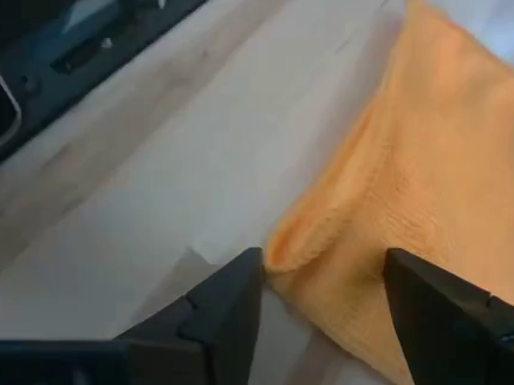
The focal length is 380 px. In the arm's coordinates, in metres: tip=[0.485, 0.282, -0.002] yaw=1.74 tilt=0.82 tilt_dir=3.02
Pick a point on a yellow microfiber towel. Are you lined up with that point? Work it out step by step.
Yellow microfiber towel: at (470, 177)
Where the gripper would land if lowered straight down: (308, 270)
Offset right in the picture ≈ 0.066 m
Offset up in the picture ≈ 0.040 m
Picture right, in the arm's axes = (cos(yaw), sin(yaw)) = (cos(1.74), sin(1.74)) = (-0.168, 0.986)
Picture up, in the arm's axes = (-sin(yaw), cos(yaw)) = (-0.986, -0.168)
Move = offset right · picture right + offset up · picture up = 0.066 · (-0.168, 0.986) + 0.040 · (-0.986, -0.168) = (-0.051, 0.058) m
Target = tip + move = (0.485, 0.282) + (-0.051, 0.058) = (0.434, 0.340) m
Distance to move = √((-0.051)² + 0.058²) = 0.077 m
Lined up (within 0.02 m)? 0.077 ≥ 0.02, so no
